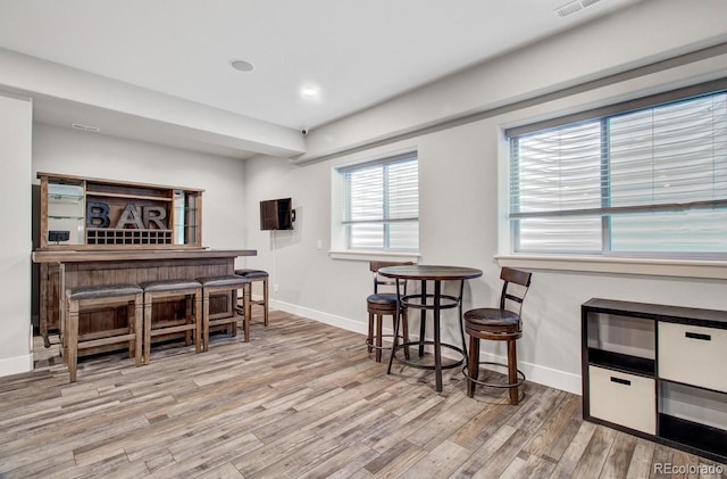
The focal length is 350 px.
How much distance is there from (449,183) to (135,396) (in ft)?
10.3

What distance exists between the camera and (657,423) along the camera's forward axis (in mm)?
2012

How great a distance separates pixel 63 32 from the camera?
265 centimetres

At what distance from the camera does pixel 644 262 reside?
232cm

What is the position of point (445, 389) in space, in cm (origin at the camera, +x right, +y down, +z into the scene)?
(64, 117, 274)

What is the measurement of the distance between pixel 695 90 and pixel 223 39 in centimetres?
333

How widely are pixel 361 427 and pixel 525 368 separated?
60.9 inches

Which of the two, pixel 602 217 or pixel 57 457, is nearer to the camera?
pixel 57 457

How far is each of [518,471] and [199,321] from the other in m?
3.08

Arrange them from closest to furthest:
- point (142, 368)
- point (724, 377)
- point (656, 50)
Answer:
point (724, 377)
point (656, 50)
point (142, 368)

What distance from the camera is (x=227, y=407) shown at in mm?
2441

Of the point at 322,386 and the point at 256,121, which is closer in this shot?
the point at 322,386

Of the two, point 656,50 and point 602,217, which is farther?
point 602,217

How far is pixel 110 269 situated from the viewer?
3.49m

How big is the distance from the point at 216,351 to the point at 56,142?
369 cm

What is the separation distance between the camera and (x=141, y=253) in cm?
345

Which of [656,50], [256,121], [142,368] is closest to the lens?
[656,50]

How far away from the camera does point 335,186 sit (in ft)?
15.6

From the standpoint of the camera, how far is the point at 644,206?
2.44 m

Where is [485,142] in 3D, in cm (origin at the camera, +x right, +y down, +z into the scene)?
(109, -87, 315)

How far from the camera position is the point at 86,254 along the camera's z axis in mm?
3141

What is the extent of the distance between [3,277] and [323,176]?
10.9ft

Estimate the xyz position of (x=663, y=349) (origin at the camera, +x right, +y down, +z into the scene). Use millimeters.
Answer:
(1706, 626, 1998)
